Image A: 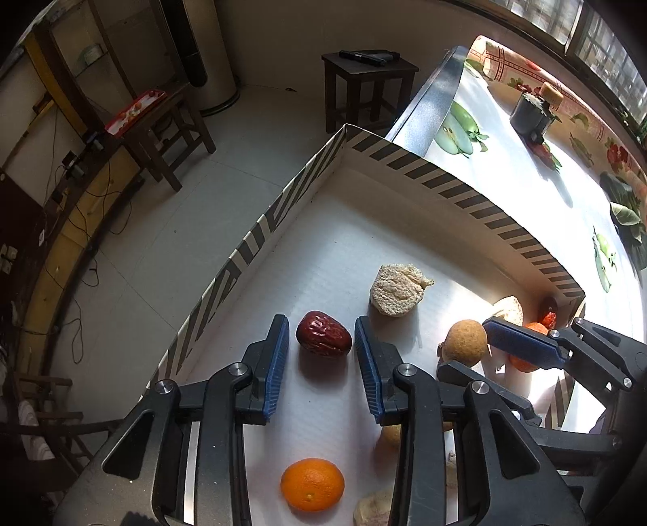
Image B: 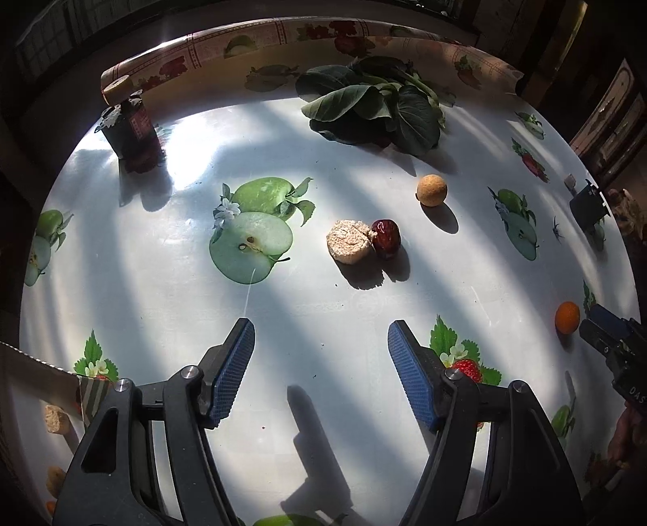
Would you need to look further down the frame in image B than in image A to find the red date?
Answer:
No.
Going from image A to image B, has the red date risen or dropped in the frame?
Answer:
Risen.
